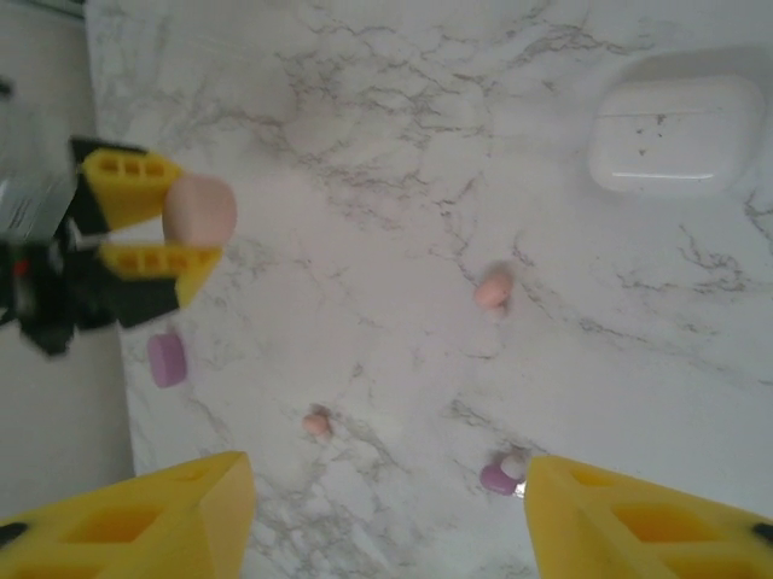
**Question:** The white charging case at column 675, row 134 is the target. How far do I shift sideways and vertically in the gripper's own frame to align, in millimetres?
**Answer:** Move the gripper 111 millimetres right and 48 millimetres up.

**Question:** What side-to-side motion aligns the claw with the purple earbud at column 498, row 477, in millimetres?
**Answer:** Should be 61 millimetres right.

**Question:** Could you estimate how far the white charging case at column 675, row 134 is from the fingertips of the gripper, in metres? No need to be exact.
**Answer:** That's about 0.17 metres.

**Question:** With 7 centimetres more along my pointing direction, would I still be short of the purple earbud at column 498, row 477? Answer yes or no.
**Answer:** Yes.

